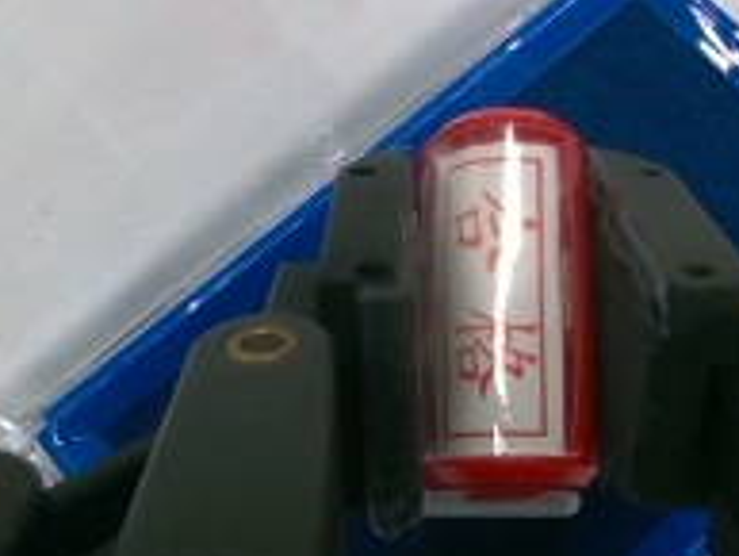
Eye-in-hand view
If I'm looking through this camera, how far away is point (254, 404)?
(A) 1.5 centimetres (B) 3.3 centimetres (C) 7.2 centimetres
(C)
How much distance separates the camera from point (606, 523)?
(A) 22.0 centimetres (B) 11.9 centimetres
(B)
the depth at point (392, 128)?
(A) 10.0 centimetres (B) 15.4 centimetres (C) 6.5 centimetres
(B)
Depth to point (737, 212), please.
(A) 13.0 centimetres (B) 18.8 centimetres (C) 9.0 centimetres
(A)
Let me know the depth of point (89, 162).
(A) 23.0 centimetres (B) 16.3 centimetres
(B)
